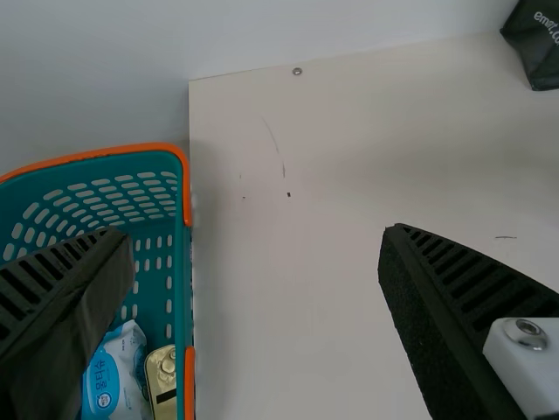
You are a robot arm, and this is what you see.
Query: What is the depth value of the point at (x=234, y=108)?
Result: The camera is 50.0 cm from the point at (x=234, y=108).
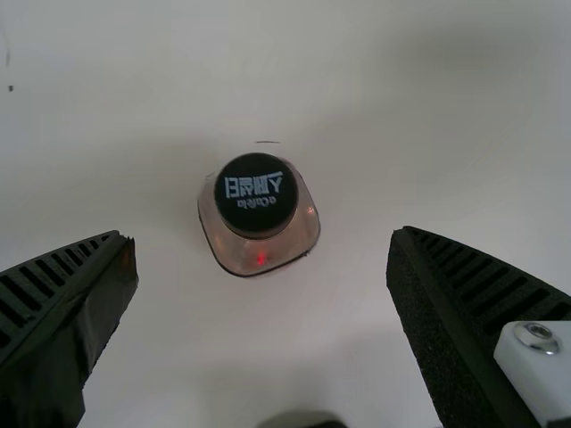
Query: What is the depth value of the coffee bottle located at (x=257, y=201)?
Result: The camera is 15.6 cm from the coffee bottle located at (x=257, y=201).
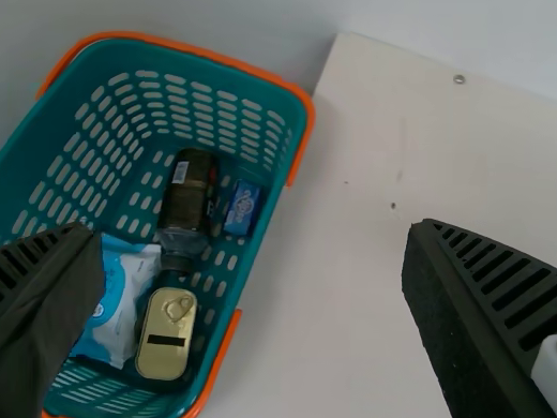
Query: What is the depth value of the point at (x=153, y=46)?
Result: The camera is 46.8 cm from the point at (x=153, y=46).
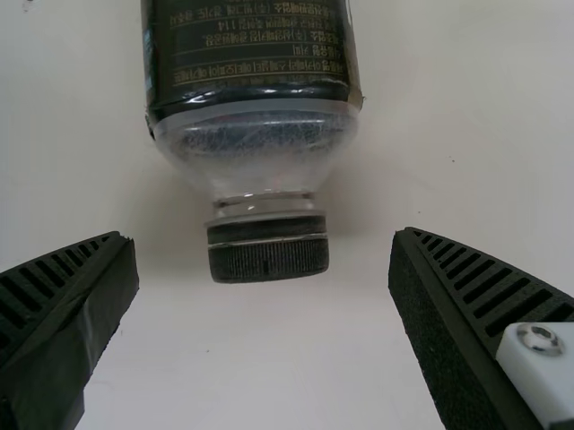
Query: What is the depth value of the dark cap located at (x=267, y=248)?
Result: The camera is 10.8 cm from the dark cap located at (x=267, y=248).
